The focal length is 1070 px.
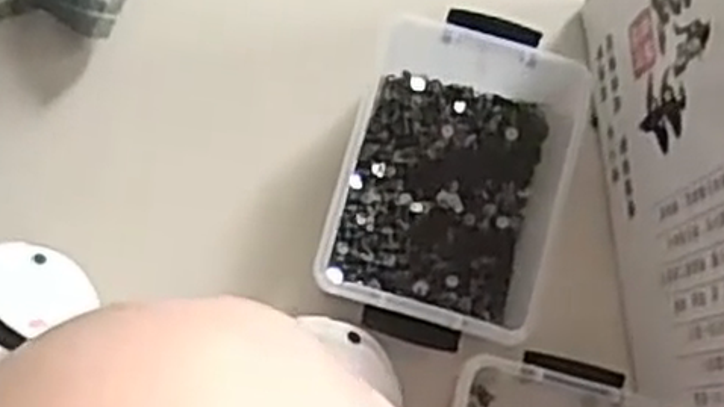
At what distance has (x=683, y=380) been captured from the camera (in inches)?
23.28

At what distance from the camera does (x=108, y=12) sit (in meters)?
0.66

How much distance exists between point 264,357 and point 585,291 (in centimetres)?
51.2

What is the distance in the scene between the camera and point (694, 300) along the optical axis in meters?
0.57

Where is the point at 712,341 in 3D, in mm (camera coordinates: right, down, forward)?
(177, 70, 555)

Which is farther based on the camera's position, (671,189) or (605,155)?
(605,155)

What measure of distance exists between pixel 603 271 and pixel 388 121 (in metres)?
0.17

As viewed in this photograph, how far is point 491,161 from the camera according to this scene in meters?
0.68

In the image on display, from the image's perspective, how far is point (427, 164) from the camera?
2.206ft

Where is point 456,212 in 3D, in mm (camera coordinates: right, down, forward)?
(58, 6, 668)

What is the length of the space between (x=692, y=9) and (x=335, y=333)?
0.837ft

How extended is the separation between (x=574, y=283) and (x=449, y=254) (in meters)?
0.09

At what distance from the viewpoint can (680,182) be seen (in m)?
0.58

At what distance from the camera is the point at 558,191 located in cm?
62.0

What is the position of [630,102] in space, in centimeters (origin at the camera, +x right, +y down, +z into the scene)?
(15.8, -6.0, 64.5)

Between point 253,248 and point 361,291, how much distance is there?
0.07 metres

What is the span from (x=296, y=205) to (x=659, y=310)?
221mm

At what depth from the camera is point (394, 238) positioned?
0.66 m

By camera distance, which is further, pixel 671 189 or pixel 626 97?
pixel 626 97

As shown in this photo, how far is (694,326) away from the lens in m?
0.57

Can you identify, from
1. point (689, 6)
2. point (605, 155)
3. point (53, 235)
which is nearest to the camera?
point (689, 6)

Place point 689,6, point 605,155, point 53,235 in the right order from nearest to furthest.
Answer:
point 689,6
point 53,235
point 605,155

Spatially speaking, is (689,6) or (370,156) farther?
(370,156)
